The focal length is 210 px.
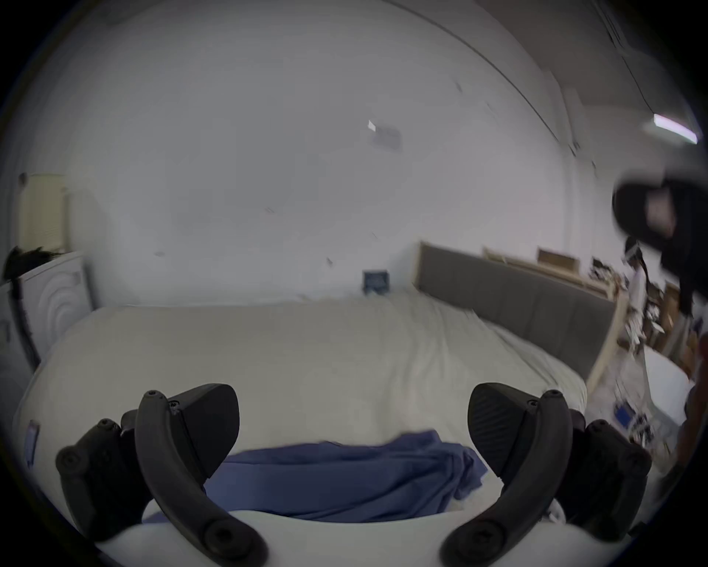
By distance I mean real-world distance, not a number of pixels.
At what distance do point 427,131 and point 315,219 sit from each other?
3.352 feet

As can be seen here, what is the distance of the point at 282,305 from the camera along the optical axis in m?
0.987

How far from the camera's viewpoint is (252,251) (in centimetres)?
100.3

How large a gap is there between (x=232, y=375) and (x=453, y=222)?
158.5 cm

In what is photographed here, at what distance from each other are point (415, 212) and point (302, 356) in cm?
111.8

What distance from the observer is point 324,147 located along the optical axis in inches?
38.47

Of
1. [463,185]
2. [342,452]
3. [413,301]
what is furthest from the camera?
[463,185]

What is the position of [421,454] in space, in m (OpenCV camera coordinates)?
(0.128, 0.323, 0.298)

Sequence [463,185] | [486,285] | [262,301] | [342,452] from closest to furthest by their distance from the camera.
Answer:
[342,452], [486,285], [262,301], [463,185]

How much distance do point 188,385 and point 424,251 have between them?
4.490 feet

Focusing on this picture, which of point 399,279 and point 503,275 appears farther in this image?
point 399,279

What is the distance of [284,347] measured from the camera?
643 millimetres

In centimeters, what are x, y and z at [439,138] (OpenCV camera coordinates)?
(61.3, -105.3, 119.6)

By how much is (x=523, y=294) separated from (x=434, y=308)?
1.510 ft

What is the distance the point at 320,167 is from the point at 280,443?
1.167 meters

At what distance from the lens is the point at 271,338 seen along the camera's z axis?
0.682 metres

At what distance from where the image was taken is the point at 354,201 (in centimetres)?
113.1

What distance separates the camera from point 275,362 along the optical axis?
559mm

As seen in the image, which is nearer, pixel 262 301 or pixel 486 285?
pixel 486 285

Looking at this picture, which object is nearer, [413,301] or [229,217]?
[229,217]

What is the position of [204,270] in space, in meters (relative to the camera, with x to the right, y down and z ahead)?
(-0.795, -0.074, 0.929)

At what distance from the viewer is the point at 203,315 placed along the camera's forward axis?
76.6 cm

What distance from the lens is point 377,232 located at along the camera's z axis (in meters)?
1.231
